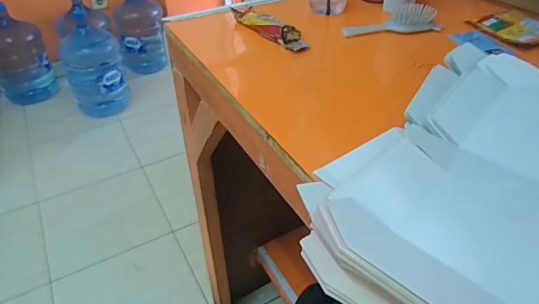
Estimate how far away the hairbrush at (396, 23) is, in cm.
64.5
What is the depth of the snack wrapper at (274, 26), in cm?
64.3
